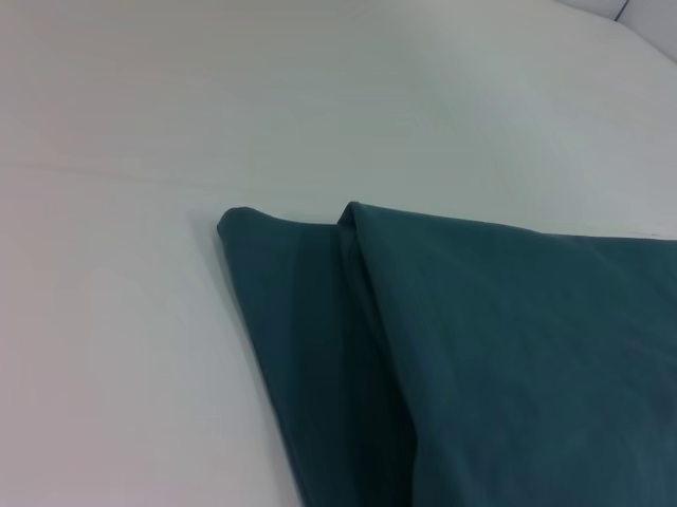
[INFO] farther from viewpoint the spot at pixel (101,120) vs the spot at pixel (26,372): The spot at pixel (101,120).
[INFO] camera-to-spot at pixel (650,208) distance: 534 millimetres.
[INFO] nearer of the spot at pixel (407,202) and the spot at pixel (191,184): The spot at pixel (191,184).
